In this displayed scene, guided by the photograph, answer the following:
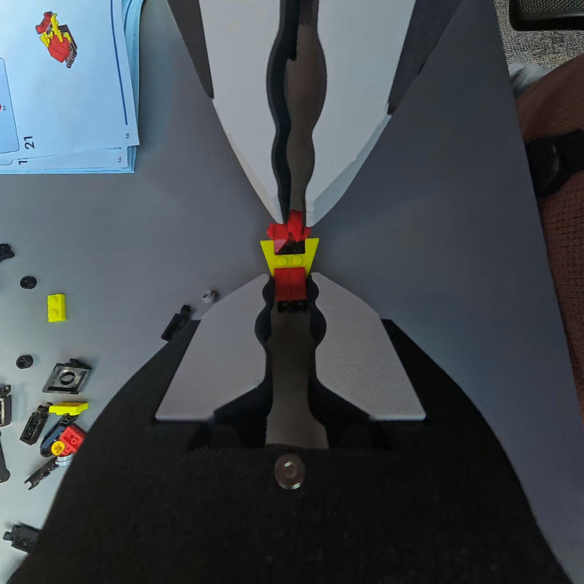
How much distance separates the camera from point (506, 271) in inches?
5.66

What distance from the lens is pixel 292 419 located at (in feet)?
0.464

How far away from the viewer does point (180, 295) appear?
6.05 inches

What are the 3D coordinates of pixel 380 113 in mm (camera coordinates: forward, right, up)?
(87, 30, 60)

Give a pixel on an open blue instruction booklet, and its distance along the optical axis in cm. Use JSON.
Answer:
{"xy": [53, 88], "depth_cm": 15.8}

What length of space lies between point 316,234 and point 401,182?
59mm

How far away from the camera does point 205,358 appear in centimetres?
7.8

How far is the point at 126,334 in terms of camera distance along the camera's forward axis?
0.153 meters

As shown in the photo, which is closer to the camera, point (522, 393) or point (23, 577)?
point (23, 577)

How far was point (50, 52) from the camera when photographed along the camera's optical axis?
0.156m

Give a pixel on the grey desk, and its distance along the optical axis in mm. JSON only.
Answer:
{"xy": [433, 286], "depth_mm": 145}

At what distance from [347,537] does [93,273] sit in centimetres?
18.3

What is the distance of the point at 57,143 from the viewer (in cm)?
16.3

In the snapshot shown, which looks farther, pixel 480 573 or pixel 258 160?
pixel 258 160

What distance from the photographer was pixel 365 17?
0.074m

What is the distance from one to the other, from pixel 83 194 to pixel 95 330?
3.45 inches

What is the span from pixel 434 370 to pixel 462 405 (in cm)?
1.1

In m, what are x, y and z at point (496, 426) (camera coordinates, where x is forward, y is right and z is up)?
(0.135, 0.108, -0.071)

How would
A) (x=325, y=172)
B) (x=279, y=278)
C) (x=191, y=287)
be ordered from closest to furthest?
(x=325, y=172) → (x=279, y=278) → (x=191, y=287)

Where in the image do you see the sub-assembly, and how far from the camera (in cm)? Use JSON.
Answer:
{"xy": [289, 270], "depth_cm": 13.3}
